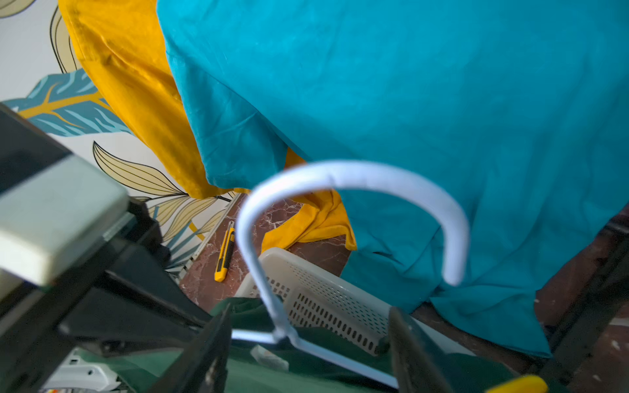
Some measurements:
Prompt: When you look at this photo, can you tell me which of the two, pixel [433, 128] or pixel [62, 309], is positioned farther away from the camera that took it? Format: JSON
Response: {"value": "pixel [433, 128]"}

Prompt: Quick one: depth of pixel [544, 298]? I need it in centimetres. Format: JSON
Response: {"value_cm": 28.3}

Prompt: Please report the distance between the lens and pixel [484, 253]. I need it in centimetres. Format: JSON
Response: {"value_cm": 28.8}

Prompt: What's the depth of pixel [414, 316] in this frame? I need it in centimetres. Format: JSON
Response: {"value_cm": 33.8}

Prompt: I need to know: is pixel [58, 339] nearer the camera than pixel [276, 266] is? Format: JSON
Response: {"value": true}

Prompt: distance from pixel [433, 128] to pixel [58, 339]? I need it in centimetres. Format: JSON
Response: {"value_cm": 28.2}

